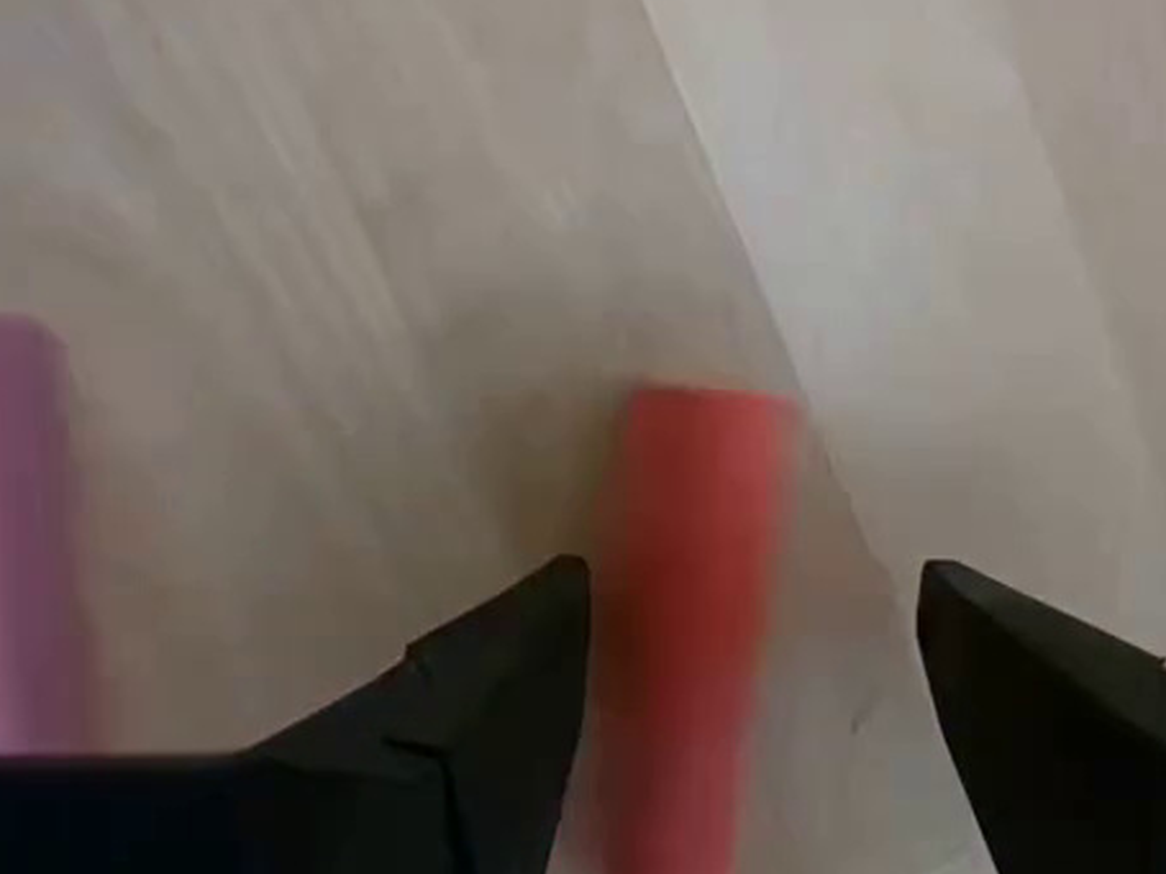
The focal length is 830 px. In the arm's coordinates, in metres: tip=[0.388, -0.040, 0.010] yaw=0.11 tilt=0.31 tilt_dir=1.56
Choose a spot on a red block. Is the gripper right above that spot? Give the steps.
Red block: at (698, 595)
Going straight down, the gripper lands at: (756, 572)
Offset right in the image: about -0.008 m
Offset up in the image: about -0.003 m
Image right, in the arm's axes = (cos(yaw), sin(yaw)) = (cos(0.11), sin(0.11)) = (0.994, 0.110)
Image up, in the arm's axes = (-sin(yaw), cos(yaw)) = (-0.110, 0.994)
Move = offset right * image right + offset up * image up = -0.008 * (0.994, 0.110) + (-0.003) * (-0.110, 0.994) = (-0.008, -0.004) m
Goal = tip + move = (0.388, -0.040) + (-0.008, -0.004) = (0.380, -0.044) m
Distance to move = sqrt((-0.008)^2 + (-0.004)^2) = 0.009 m
Lined up (within 0.02 m)? 0.009 < 0.02, so yes
